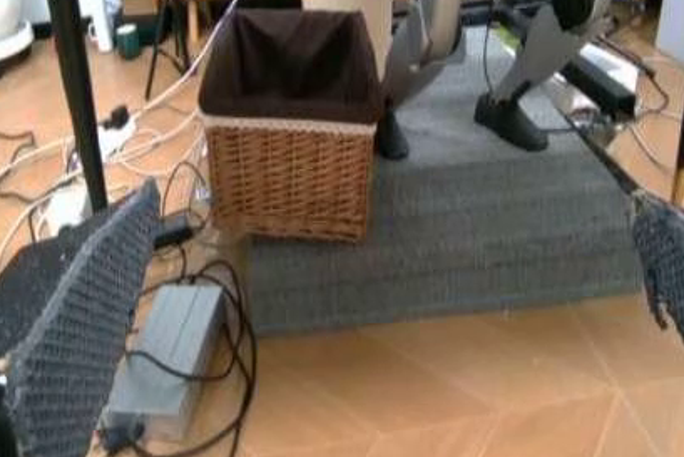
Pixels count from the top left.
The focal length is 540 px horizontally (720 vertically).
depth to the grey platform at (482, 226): 1.033m
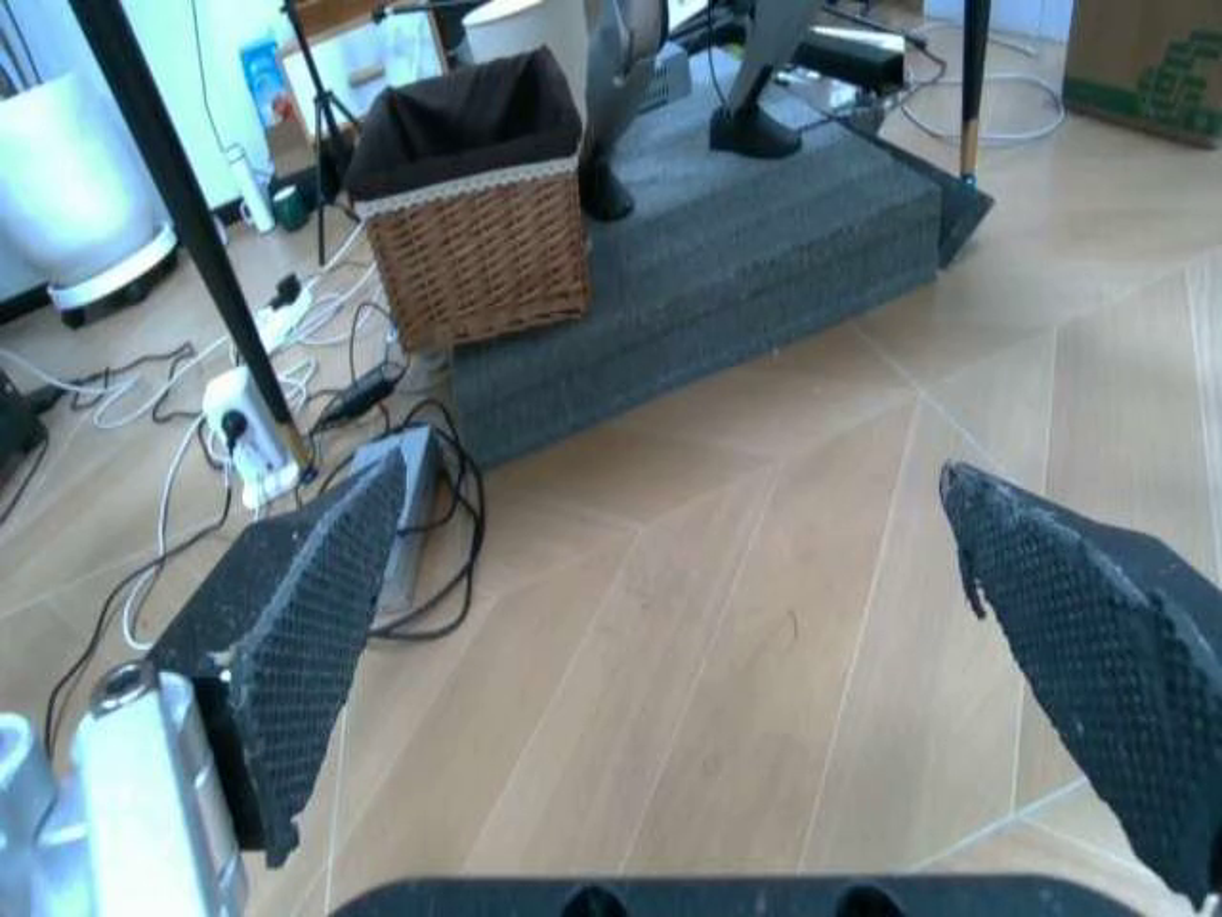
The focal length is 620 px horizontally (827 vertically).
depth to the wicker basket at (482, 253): 0.869m
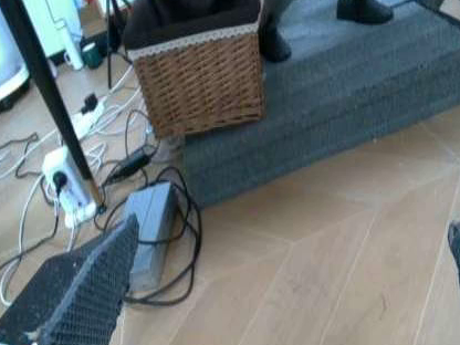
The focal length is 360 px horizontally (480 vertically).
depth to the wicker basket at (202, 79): 0.854m
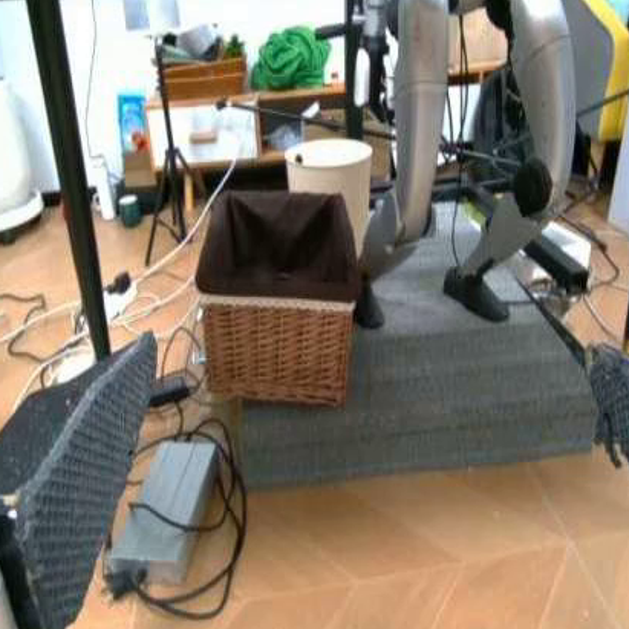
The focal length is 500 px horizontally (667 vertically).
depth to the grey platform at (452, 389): 1.064m
